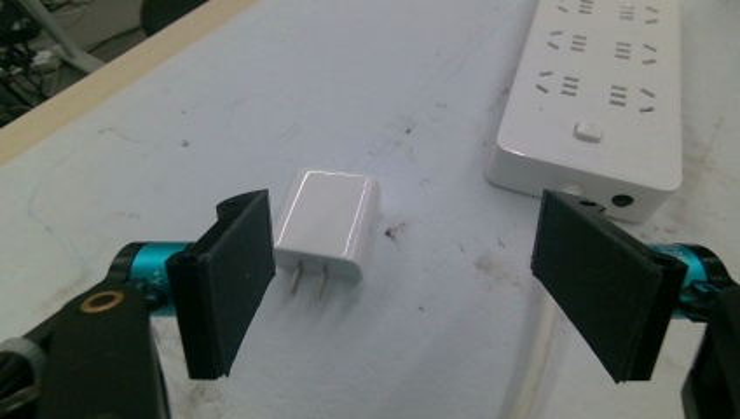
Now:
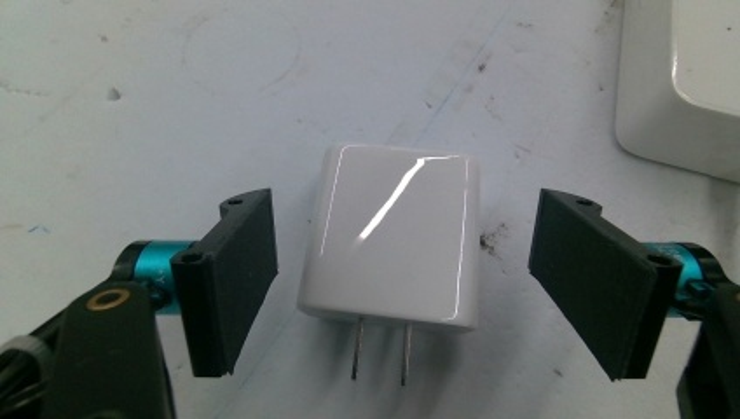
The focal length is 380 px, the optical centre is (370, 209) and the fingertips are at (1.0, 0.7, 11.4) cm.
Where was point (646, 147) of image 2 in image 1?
[499, 179]
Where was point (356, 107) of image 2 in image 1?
[326, 154]
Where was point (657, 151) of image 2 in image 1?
[509, 183]
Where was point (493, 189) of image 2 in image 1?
[401, 202]
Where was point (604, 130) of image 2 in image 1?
[481, 169]
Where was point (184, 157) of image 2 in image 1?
[219, 180]
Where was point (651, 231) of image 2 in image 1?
[499, 231]
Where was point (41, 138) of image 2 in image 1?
[141, 167]
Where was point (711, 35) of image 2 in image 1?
[528, 112]
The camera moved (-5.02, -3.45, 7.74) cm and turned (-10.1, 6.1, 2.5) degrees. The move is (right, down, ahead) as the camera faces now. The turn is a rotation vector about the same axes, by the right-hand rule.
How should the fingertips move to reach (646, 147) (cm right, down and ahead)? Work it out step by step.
In image 1: (499, 179)
Lens distortion: small
Without the rotation = (499, 179) rotated by (10.1, -6.1, -2.5) degrees = (456, 107)
Parallax in x = 456 - 646 = -190 px
Pixels from centre = 456 - 370 = 86 px
Depth = (focal length * move right - pixels from centre * move ahead) / parallax = (380 * (-5.02) - 86 * 7.74) / (-190) = (-1907.6 - 665.64) / (-190) = -2573.24 / (-190) = 13.5 cm
Right of the camera = (x - centre x) * depth / focal length = (646 - 370) * 13.5 / 380 = 9.8 cm
Down from the camera = (y - centre y) * depth / focal length = (147 - 209) * 13.5 / 380 = -2.2 cm
Offset = (right, down, depth) - fingertips = (9.8, -2.2, 13.5) - (1.0, 0.7, 11.4) = (8.8, -2.9, 2.1) cm
Between the fingers? no
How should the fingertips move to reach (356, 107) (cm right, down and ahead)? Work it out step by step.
In image 1: (326, 154)
Lens distortion: small
Without the rotation = (326, 154) rotated by (10.1, -6.1, -2.5) degrees = (277, 84)
Parallax in x = 277 - 356 = -79 px
Pixels from centre = 277 - 370 = -93 px
Depth = (focal length * move right - pixels from centre * move ahead) / parallax = (380 * (-5.02) - (-93) * 7.74) / (-79) = (-1907.6 - (-719.82)) / (-79) = -1187.78 / (-79) = 15.0 cm
Right of the camera = (x - centre x) * depth / focal length = (356 - 370) * 15.0 / 380 = -0.6 cm
Down from the camera = (y - centre y) * depth / focal length = (107 - 209) * 15.0 / 380 = -4.0 cm
Offset = (right, down, depth) - fingertips = (-0.6, -4.0, 15.0) - (1.0, 0.7, 11.4) = (-1.6, -4.7, 3.6) cm
Between the fingers? no
